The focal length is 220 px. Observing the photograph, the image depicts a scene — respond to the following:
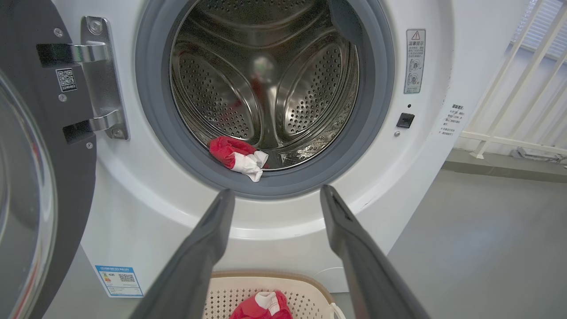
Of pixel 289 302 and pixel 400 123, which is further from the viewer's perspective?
pixel 289 302

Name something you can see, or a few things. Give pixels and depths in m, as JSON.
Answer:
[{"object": "washing machine door", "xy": [73, 190], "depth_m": 0.206}]

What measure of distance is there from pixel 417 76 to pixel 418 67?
0.036 ft

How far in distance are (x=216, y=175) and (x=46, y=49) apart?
0.216 meters

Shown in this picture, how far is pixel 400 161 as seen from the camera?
0.331 meters

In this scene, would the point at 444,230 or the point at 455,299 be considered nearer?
the point at 455,299

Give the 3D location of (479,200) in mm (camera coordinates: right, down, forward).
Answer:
(882, 211, 934)

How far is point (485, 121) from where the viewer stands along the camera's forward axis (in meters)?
1.088

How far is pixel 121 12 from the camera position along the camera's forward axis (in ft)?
0.642

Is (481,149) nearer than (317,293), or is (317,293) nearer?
(317,293)

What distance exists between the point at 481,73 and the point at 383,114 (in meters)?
0.129

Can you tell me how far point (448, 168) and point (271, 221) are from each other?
47.69 inches

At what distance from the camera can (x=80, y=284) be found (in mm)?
438

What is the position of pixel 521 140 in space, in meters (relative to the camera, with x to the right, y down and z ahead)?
(1.299, -0.071, 1.108)

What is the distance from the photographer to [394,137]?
1.033 ft

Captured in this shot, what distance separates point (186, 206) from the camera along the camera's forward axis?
0.328 m

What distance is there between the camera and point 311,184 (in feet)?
1.125

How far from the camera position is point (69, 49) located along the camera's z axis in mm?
177
